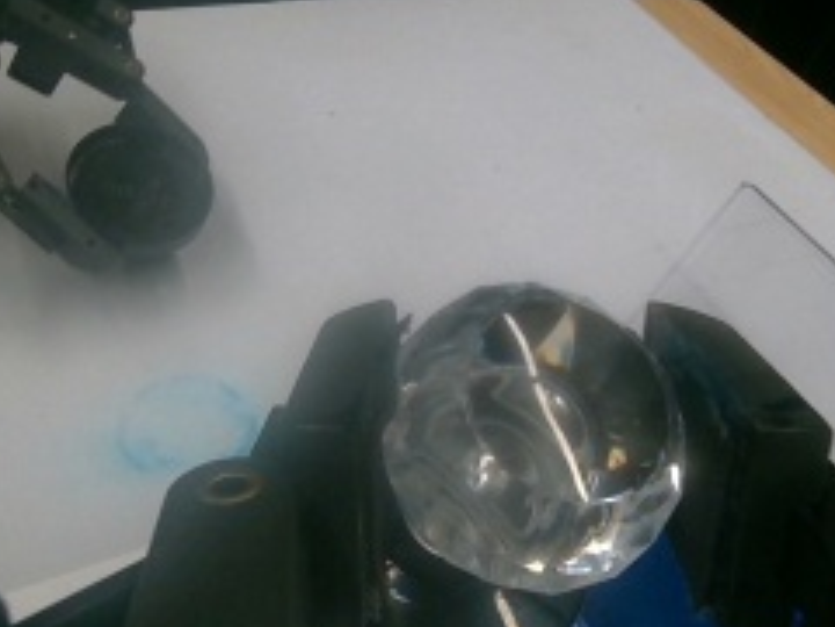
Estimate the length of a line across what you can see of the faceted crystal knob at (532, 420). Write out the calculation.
Physical size: about 3.6 cm
Endpoints: (532, 287), (532, 590)
Size in the image = 590 - 287 = 303 px
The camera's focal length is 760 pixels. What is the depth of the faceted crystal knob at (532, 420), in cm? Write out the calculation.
Distance from the camera = focal length * physical size / size in the image = 760 * 3.6 / 303 = 9.0 cm
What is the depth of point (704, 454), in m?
0.083
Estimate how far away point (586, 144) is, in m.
0.431
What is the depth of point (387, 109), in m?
0.423
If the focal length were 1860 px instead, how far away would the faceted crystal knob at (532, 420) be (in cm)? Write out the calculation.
Distance from the camera = focal length * physical size / size in the image = 1860 * 3.6 / 303 = 22.1 cm
